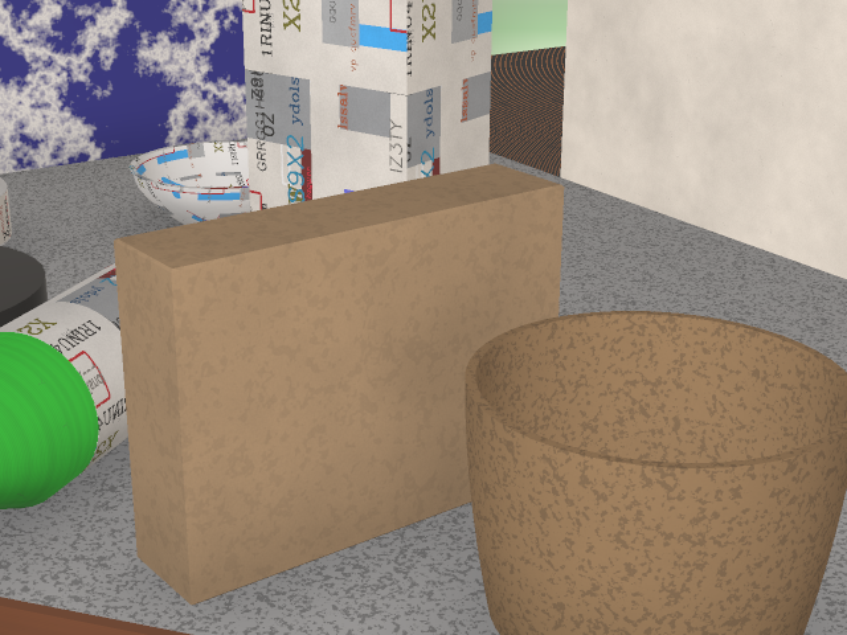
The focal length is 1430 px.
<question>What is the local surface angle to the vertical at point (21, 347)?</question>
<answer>Approx. 76 degrees</answer>
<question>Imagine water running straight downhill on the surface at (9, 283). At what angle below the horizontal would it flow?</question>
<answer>Approx. 0 degrees</answer>
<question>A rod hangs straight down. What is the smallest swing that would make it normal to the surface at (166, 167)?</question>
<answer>Approx. 58 degrees</answer>
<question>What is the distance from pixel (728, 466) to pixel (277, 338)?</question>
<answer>Approx. 14 cm</answer>
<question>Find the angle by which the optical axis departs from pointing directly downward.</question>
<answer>Approx. 69 degrees</answer>
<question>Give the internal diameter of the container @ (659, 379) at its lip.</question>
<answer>Approx. 11 cm</answer>
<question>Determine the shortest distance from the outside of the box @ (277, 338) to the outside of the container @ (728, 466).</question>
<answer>Approx. 3 cm</answer>
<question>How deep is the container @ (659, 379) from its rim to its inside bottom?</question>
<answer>Approx. 7 cm</answer>
